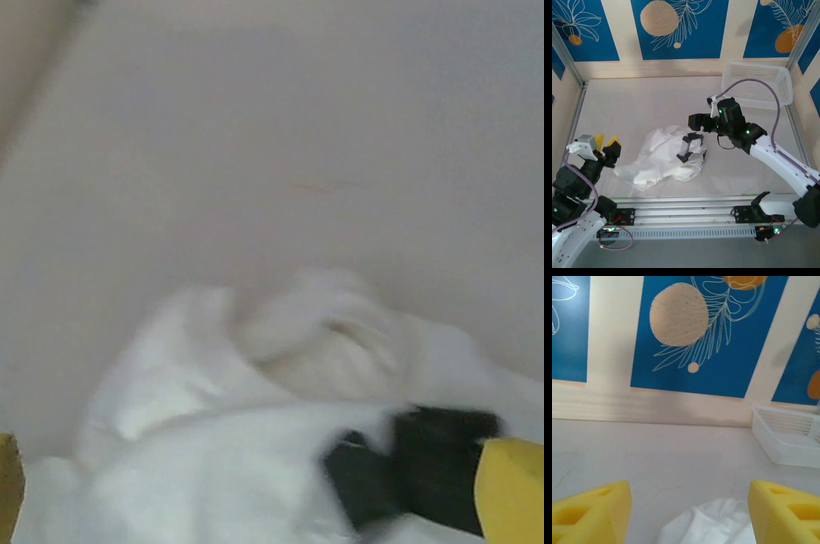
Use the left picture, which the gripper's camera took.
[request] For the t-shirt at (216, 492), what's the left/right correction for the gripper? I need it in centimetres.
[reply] 1.6 cm left
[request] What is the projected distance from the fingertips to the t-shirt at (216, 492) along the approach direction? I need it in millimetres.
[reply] 136 mm
